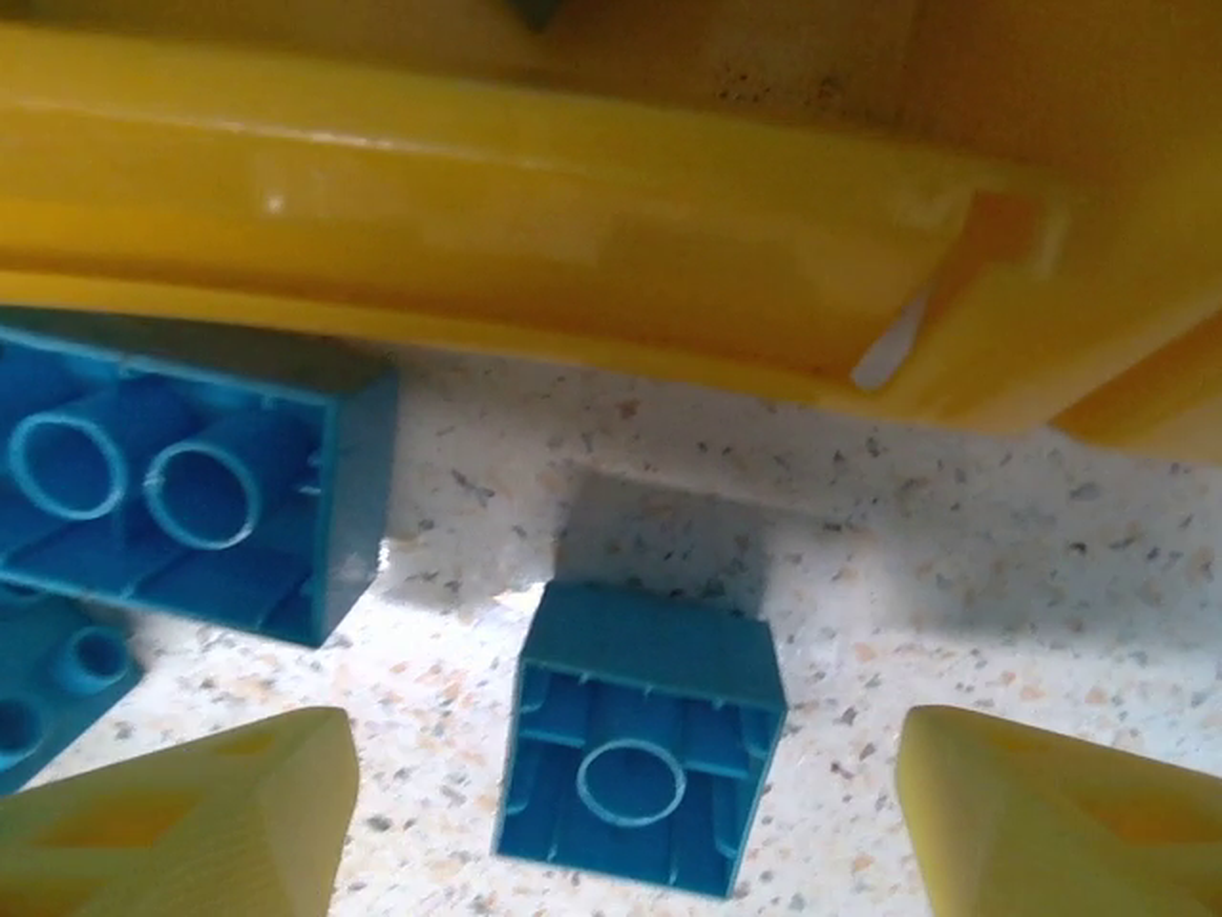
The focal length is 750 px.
If my eyes are on the blue brick located at column 69, row 667 and I'm where the camera is, should I glance left or right to spot the blue lego located at column 652, row 698?
Answer: right
After a top-bottom mirror of this image, would the blue brick located at column 69, row 667 sit in the left or right half?
Answer: left
